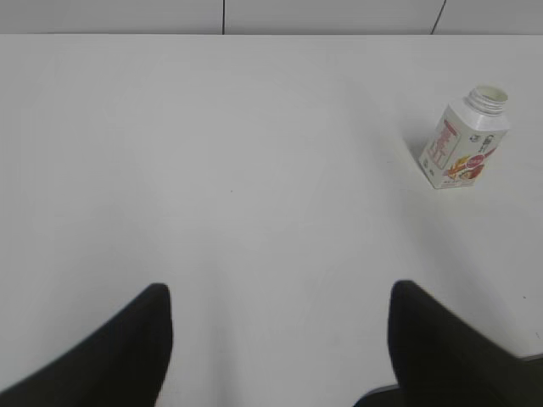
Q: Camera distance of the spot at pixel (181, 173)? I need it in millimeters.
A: The camera is 459 millimeters from the spot at pixel (181, 173).
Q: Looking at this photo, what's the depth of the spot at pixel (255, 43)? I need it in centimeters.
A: Somewhere near 66.7 centimeters.
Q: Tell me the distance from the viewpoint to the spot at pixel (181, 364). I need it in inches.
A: Depth: 12.7 inches.
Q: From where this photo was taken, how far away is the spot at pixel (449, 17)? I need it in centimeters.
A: I'd estimate 73.6 centimeters.
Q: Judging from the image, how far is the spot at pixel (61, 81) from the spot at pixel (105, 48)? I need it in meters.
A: approx 0.096 meters
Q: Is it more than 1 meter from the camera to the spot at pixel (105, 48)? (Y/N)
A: N.
